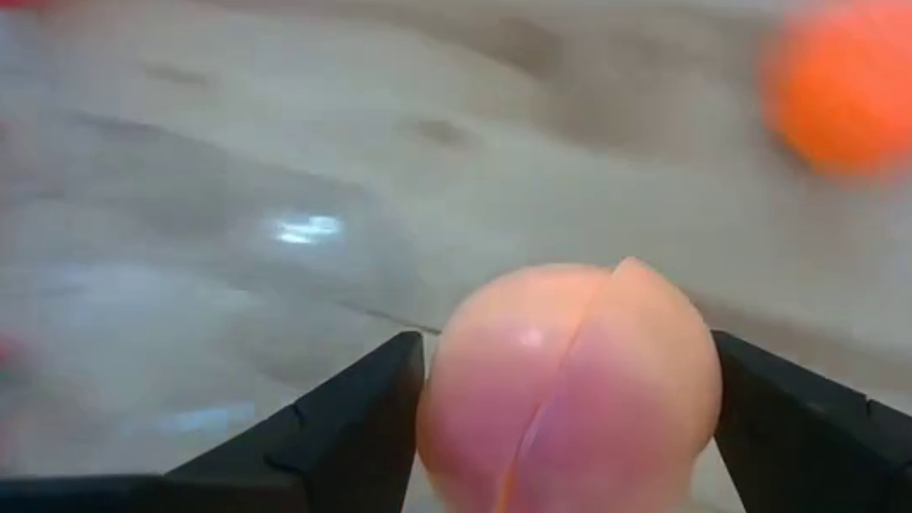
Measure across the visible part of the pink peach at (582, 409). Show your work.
Actual size: about 5.0 cm
Edges: (418, 420), (720, 400)
Apparent size = sqrt((720 - 418)^2 + (420 - 400)^2) = 303 px
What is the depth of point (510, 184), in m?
0.23
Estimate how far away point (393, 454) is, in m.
0.08
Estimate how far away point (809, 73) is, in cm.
16.8
